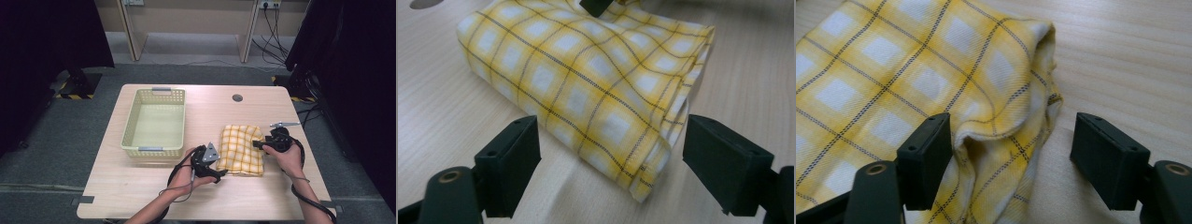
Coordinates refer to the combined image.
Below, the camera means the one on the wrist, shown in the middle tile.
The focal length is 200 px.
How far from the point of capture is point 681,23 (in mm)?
191

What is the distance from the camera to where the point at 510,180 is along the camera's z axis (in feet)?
0.230

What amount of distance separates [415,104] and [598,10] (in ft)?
0.624

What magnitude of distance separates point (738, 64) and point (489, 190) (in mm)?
209

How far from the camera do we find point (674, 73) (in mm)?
152

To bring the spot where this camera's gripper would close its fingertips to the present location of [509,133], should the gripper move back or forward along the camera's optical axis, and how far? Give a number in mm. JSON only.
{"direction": "back", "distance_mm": 35}

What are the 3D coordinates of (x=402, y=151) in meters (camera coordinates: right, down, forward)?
(-0.143, 0.029, 0.148)

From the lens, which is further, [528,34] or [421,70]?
[421,70]

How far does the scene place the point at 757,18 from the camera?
0.218 metres

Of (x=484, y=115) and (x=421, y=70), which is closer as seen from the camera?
(x=484, y=115)

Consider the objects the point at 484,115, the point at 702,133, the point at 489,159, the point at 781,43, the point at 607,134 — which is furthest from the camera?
the point at 781,43

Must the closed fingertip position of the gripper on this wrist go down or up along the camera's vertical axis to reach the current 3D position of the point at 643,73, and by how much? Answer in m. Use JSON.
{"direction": "up", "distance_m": 0.037}

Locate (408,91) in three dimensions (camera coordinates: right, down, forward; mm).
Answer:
(-173, -20, 186)

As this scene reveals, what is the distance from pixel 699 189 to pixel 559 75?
110mm

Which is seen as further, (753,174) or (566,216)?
(566,216)

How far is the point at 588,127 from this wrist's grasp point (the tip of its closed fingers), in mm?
16

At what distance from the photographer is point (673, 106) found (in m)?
0.140

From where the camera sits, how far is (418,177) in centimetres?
13.6

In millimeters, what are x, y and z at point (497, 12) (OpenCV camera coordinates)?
(-76, -77, 156)

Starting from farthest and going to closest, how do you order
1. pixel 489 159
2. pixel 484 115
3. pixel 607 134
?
pixel 484 115
pixel 607 134
pixel 489 159

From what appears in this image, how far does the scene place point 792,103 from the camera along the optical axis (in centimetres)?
15.2

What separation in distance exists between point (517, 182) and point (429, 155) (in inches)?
4.52

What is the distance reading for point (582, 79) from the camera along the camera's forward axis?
122 mm

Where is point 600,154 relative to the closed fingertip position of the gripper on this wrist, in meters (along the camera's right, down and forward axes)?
(-0.007, 0.017, 0.005)

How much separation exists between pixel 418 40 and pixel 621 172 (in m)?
0.279

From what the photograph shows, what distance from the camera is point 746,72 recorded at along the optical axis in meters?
0.173

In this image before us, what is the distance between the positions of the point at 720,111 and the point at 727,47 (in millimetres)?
81
